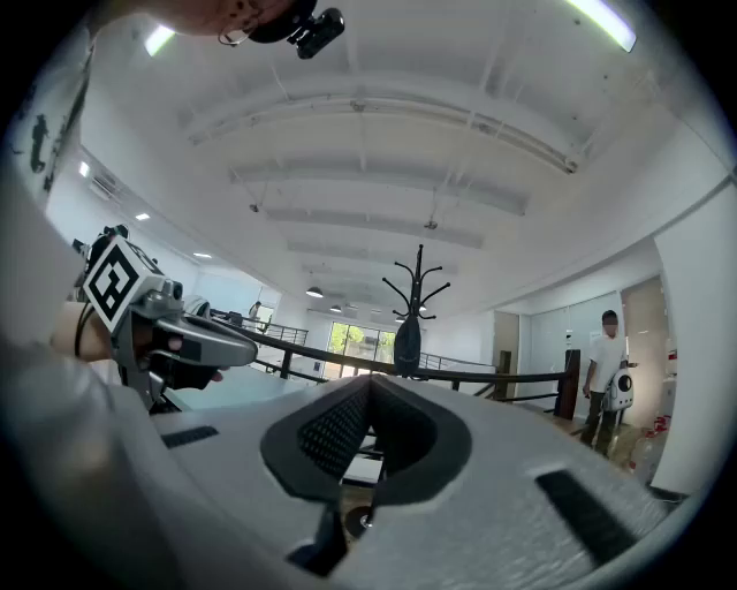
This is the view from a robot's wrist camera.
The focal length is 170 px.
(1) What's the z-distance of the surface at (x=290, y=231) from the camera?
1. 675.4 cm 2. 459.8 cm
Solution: 2
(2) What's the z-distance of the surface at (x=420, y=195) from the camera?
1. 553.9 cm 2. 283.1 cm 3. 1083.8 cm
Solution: 2
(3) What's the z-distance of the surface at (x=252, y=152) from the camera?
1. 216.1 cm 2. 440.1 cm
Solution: 1
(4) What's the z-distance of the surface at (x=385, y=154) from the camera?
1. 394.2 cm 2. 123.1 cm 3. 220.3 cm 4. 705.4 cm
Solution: 3
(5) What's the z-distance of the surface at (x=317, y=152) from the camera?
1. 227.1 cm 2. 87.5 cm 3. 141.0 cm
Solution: 1
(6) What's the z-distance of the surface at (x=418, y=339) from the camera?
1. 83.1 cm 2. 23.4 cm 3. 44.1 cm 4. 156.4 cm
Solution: 1
